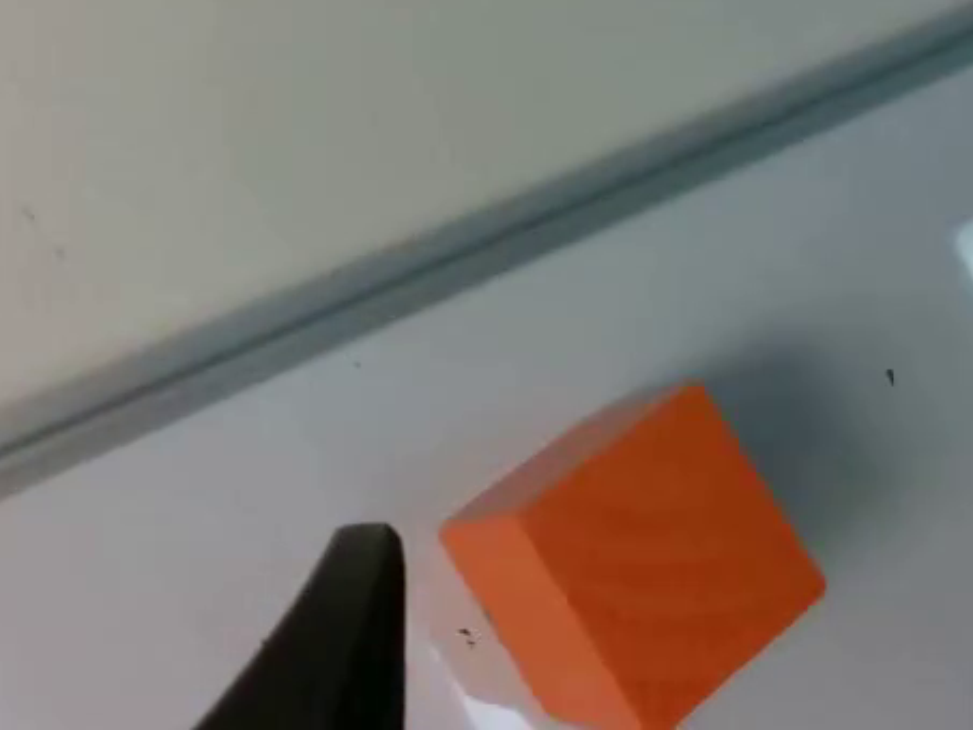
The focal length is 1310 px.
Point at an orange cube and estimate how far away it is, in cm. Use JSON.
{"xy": [636, 561], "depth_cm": 24.7}
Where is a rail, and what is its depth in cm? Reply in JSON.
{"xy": [424, 267], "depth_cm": 31.1}
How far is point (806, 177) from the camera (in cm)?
35.4
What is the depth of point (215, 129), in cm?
30.7
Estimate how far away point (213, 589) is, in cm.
27.6
